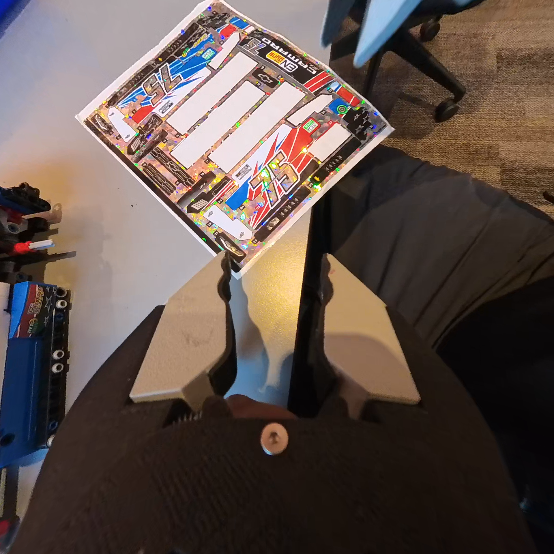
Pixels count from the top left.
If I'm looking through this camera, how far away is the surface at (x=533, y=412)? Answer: 0.127 m, roughly.
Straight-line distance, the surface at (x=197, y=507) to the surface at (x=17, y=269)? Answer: 0.223 m or so.
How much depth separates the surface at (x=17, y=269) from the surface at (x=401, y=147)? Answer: The surface at (x=401, y=147) is farther by 0.710 m.
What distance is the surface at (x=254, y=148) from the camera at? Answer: It's 0.169 m away.
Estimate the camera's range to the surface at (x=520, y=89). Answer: About 0.877 m.
